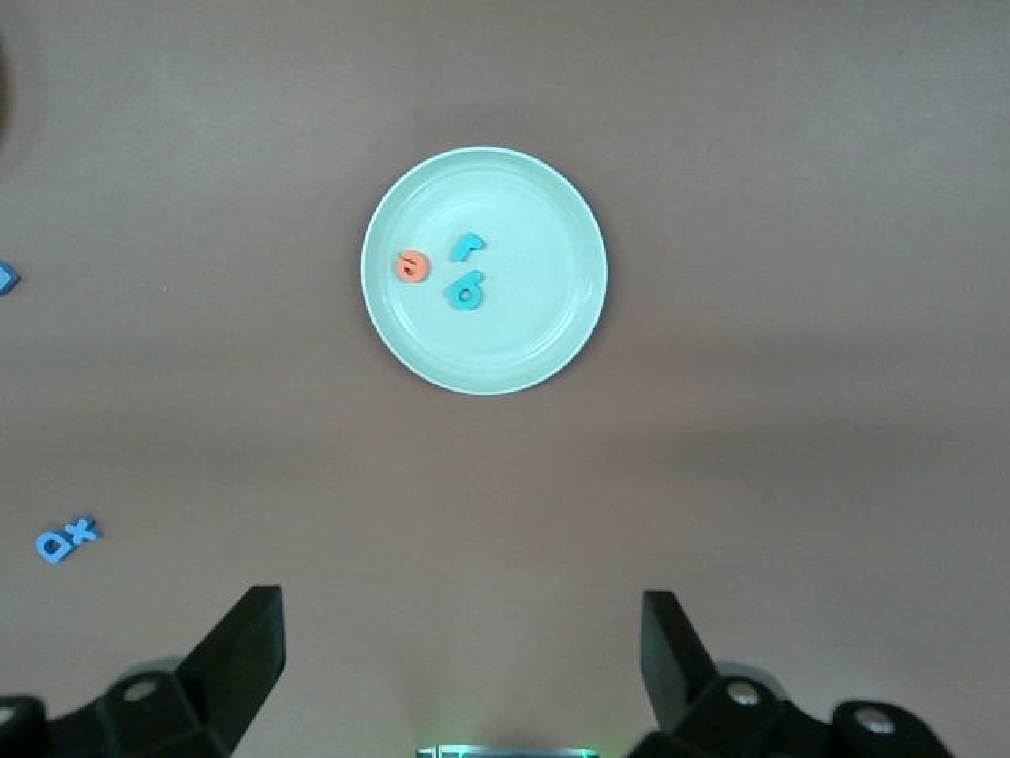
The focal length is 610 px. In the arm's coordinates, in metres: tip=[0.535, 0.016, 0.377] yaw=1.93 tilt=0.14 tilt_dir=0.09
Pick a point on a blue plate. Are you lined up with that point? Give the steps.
Blue plate: at (538, 285)
Going straight down, the gripper lands at: (507, 344)
Gap right in the image ≈ 0.028 m
Gap up in the image ≈ 0.051 m
Image right, in the arm's axes = (cos(yaw), sin(yaw)) = (cos(1.93), sin(1.93)) = (-0.352, 0.936)
Image up, in the arm's axes = (-sin(yaw), cos(yaw)) = (-0.936, -0.352)
Move = gap right × image right + gap up × image up = 0.028 × (-0.352, 0.936) + 0.051 × (-0.936, -0.352) = (-0.058, 0.008) m
New position = tip + move = (0.535, 0.016) + (-0.058, 0.008) = (0.477, 0.024) m
Length of the move = √((-0.058)² + 0.008²) = 0.059 m
Lined up (within 0.02 m)? 0.059 ≥ 0.02, so no
